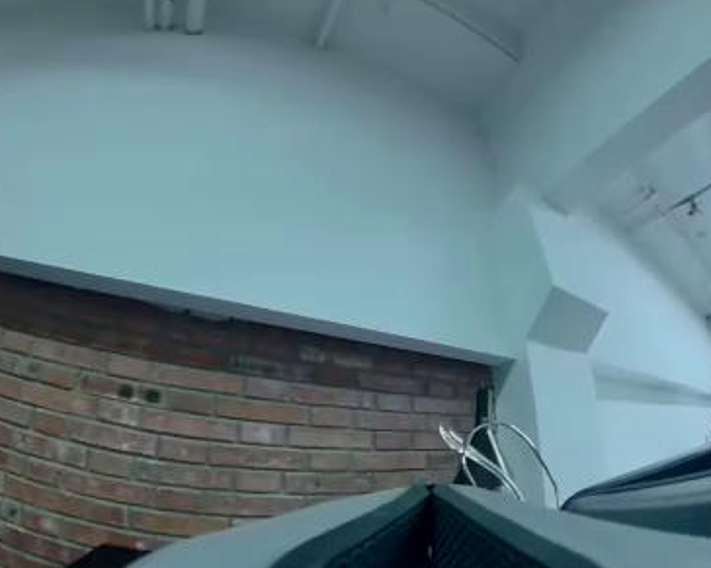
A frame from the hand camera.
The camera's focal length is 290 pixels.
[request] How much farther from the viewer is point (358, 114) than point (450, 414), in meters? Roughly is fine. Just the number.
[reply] 0.4
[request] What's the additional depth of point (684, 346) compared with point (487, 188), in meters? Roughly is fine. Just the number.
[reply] 0.4
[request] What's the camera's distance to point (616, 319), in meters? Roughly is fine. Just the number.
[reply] 1.4
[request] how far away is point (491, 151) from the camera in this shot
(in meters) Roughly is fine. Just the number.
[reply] 1.6
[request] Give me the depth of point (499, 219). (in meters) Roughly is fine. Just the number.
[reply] 1.2
